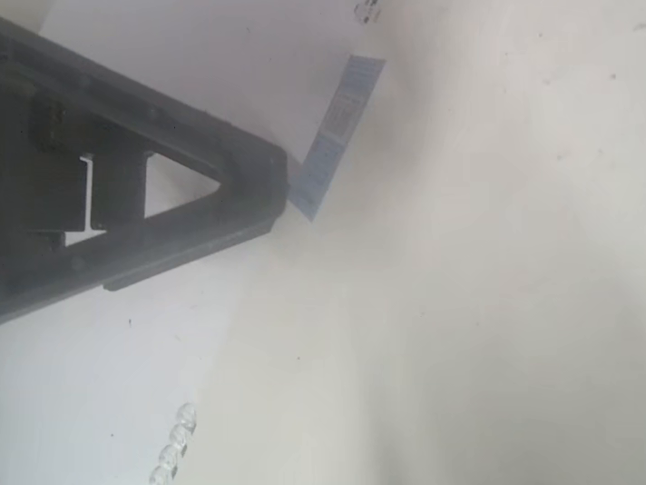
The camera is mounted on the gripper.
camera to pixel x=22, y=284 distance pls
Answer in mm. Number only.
135
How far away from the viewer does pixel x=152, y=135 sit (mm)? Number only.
135
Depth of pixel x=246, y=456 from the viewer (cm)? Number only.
21.7
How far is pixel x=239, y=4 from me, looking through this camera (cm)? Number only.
25.4
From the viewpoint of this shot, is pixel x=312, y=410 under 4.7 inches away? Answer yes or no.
No
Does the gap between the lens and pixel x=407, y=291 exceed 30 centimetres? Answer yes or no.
No
